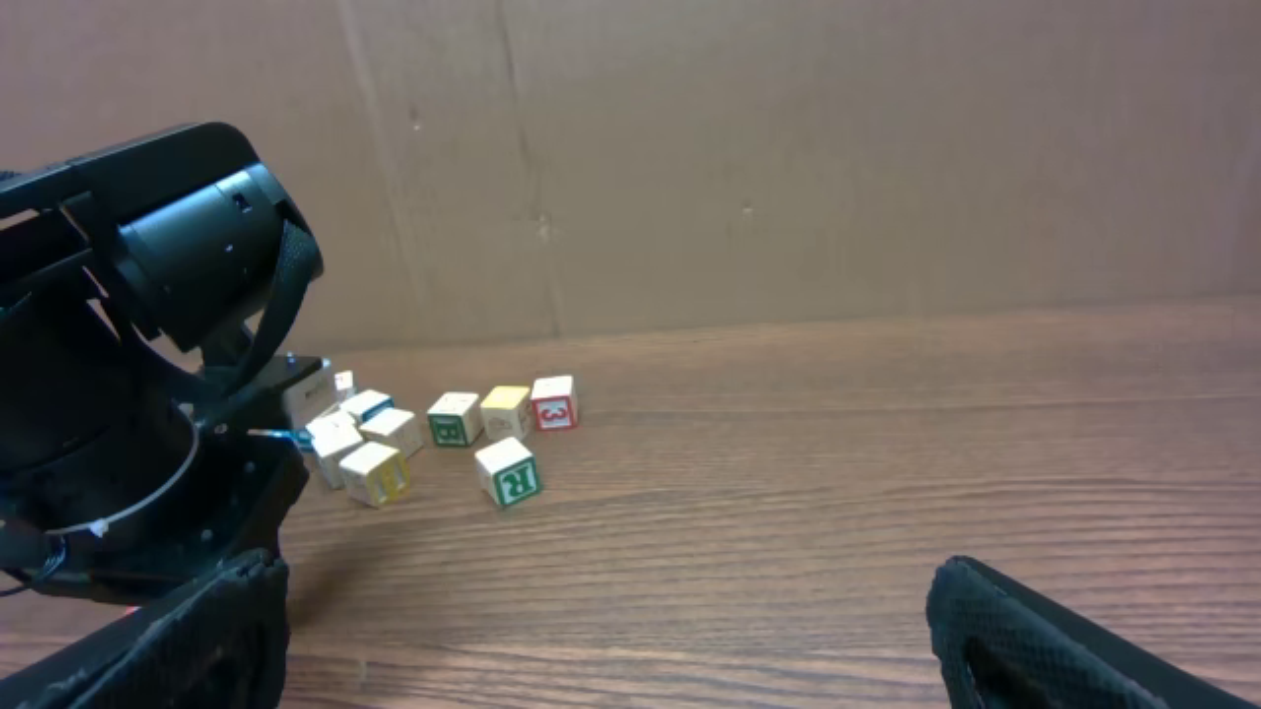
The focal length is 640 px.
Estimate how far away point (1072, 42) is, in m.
0.483
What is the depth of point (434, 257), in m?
0.631
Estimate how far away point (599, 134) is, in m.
0.559
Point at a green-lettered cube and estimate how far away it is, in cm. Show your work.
Pixel: (505, 459)
Edge pixels: (495, 443), (519, 499)
Size in pixels = √((519 − 495)² + (499 − 443)²) = 61 px
True size ≈ 4.0 cm
Distance = focal length × true size / size in pixels = 640 × 4.0 / 61 = 42.0 cm
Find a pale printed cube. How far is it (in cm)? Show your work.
Pixel: (375, 471)
Edge pixels: (360, 445), (388, 501)
Size in pixels = √((388 − 360)² + (501 − 445)²) = 63 px
True size ≈ 4.3 cm
Distance = focal length × true size / size in pixels = 640 × 4.3 / 63 = 43.7 cm
